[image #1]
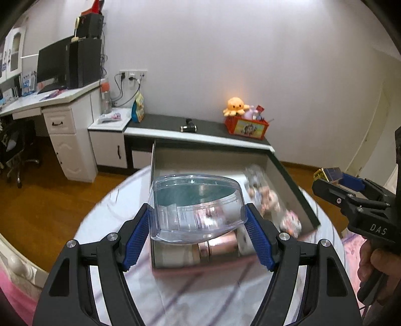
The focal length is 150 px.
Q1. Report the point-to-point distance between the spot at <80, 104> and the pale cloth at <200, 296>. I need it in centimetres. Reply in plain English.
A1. The Euclidean distance from the spot at <80, 104> to the pale cloth at <200, 296> measures 111.9 cm.

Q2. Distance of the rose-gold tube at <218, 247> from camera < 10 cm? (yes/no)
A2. No.

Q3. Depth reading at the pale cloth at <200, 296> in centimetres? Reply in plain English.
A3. Measured from the camera, the pale cloth at <200, 296> is 14.7 cm away.

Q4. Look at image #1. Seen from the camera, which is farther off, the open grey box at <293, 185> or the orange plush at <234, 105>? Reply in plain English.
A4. Of the open grey box at <293, 185> and the orange plush at <234, 105>, the more remote from the camera is the orange plush.

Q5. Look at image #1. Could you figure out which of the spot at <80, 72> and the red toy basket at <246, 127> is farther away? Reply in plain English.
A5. In terms of distance to the camera, between the spot at <80, 72> and the red toy basket at <246, 127> the larger belongs to the red toy basket at <246, 127>.

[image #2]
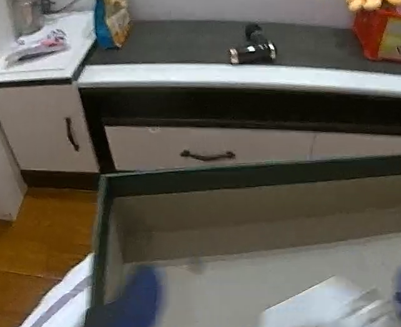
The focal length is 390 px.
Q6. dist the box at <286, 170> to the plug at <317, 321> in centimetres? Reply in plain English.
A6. The distance of the box at <286, 170> from the plug at <317, 321> is about 9.3 cm.

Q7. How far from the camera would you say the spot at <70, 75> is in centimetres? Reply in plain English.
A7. Looking through the camera, the spot at <70, 75> is about 93.3 cm away.

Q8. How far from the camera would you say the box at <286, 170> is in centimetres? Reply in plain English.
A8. In this image, the depth of the box at <286, 170> is roughly 22.1 cm.

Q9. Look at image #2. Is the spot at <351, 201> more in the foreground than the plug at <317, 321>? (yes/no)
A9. No.

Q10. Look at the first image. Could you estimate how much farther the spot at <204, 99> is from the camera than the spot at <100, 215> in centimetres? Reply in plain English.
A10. Compared with the spot at <100, 215>, the spot at <204, 99> is farther from the lens by 103.0 cm.

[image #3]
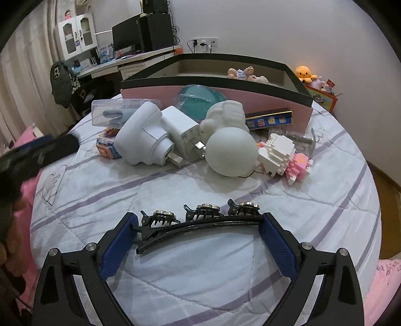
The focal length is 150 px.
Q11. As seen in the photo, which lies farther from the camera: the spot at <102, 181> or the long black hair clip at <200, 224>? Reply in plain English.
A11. Of the spot at <102, 181> and the long black hair clip at <200, 224>, the more remote from the camera is the spot at <102, 181>.

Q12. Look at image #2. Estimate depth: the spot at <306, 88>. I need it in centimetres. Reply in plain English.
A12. From where the picture was taken, the spot at <306, 88> is about 91.7 cm away.

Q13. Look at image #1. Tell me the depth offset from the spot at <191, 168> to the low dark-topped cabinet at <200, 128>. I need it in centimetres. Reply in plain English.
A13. Along the depth axis, the low dark-topped cabinet at <200, 128> lies beyond the spot at <191, 168> by 86.3 cm.

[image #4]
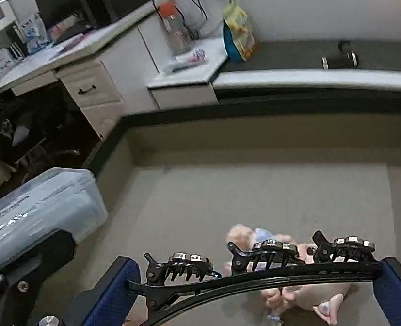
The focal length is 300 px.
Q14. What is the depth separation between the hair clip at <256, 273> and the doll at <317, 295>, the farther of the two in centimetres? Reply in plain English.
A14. Compared with the hair clip at <256, 273>, the doll at <317, 295> is farther from the lens by 4.2 cm.

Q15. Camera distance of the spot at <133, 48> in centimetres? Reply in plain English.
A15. The spot at <133, 48> sits 113.3 cm from the camera.

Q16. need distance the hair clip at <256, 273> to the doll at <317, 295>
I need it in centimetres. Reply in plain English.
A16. Measured point to point, the hair clip at <256, 273> and the doll at <317, 295> are 6.7 cm apart.

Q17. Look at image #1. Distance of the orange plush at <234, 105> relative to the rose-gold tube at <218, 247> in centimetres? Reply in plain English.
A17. The vector from the rose-gold tube at <218, 247> to the orange plush at <234, 105> has a length of 113.2 cm.

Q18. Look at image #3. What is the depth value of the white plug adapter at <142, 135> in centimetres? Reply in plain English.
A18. The white plug adapter at <142, 135> has a depth from the camera of 12.9 cm.

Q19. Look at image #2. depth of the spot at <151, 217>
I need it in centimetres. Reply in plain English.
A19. The spot at <151, 217> has a depth from the camera of 23.2 cm.

